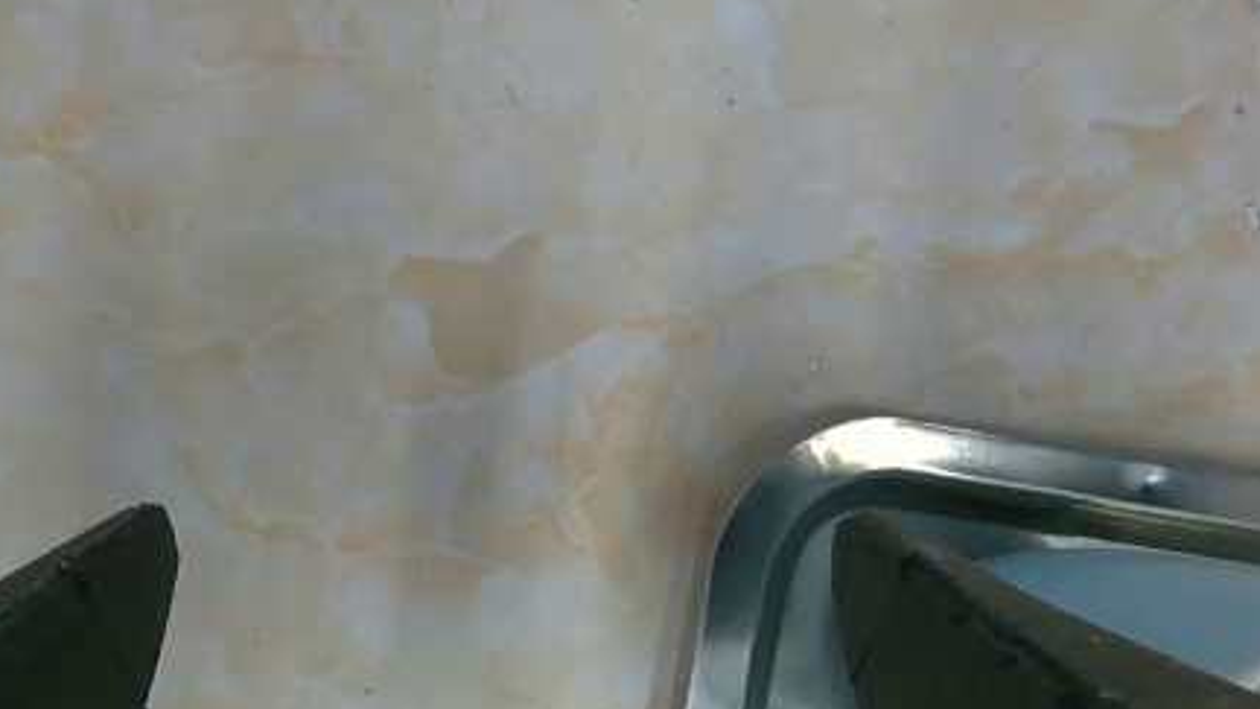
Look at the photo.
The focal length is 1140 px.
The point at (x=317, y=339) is 0.000 meters above the tabletop.
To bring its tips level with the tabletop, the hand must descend 0.084 meters.
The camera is 0.232 meters above the tabletop.
